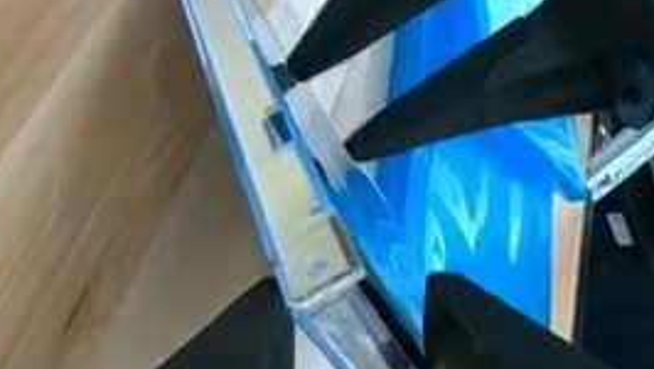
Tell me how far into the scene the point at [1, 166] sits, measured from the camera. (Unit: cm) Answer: approx. 15.5 cm
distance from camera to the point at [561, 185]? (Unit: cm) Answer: approx. 43.5 cm
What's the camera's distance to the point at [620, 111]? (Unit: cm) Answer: approx. 21.1 cm
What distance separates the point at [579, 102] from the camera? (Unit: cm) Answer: approx. 20.6 cm
